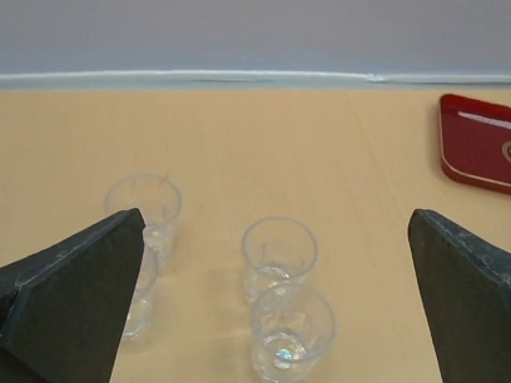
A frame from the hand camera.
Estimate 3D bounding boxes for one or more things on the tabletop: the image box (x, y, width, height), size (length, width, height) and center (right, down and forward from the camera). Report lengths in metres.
1. clear plastic cup: [242, 217, 76, 85], [0.072, 0.058, 0.041], [0.024, 0.059, 0.460] m

